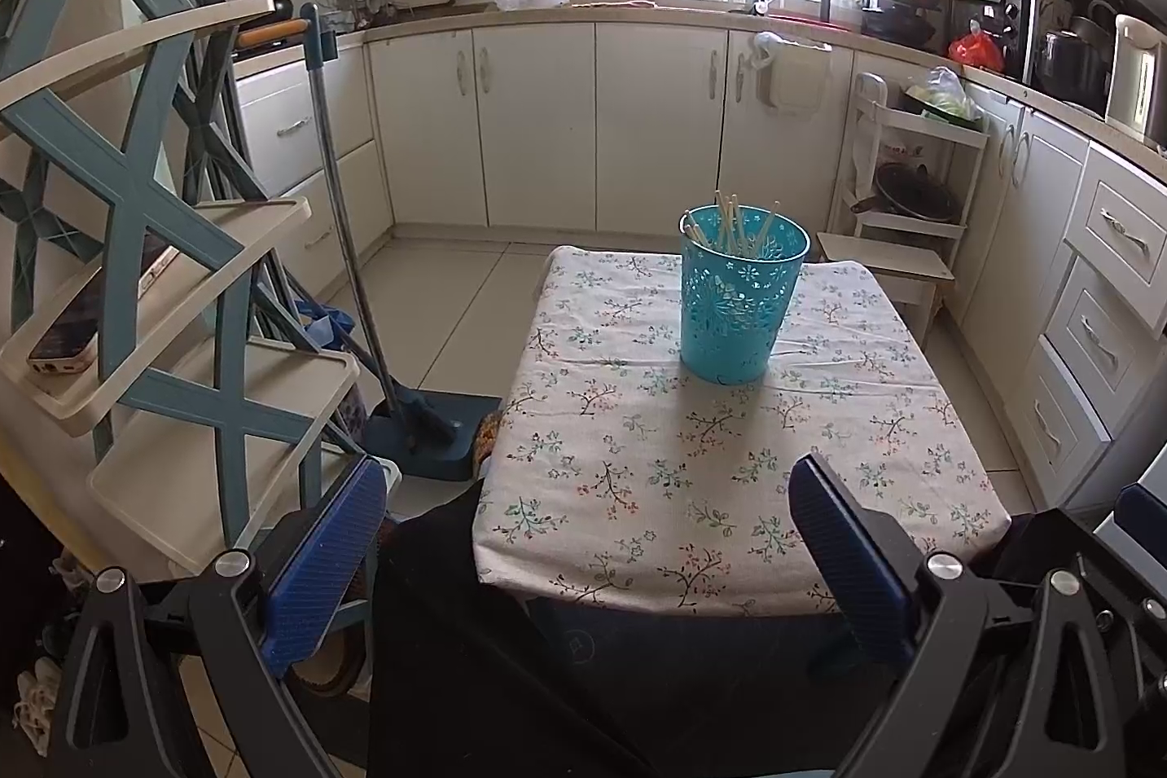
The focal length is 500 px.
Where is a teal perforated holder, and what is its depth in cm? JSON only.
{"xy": [739, 294], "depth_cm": 46.0}
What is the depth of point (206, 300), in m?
0.253
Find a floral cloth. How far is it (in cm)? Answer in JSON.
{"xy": [669, 481], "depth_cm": 42.9}
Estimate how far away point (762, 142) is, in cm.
136.4
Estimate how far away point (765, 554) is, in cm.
36.0
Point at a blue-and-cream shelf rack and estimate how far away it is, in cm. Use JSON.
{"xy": [180, 294], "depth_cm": 24.4}
